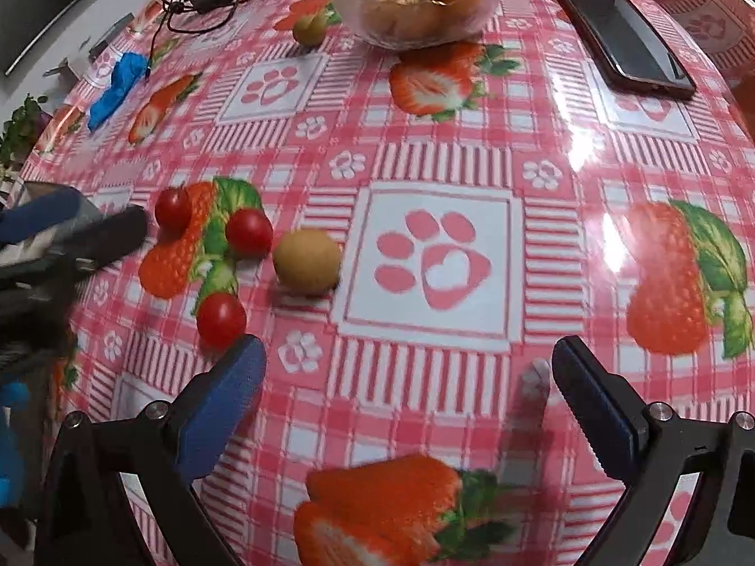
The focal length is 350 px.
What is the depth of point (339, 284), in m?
0.14
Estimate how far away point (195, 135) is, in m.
0.20
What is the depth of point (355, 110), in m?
0.19
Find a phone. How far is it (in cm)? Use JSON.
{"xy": [623, 40], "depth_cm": 18.7}
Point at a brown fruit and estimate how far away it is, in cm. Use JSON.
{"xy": [307, 261], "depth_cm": 12.3}
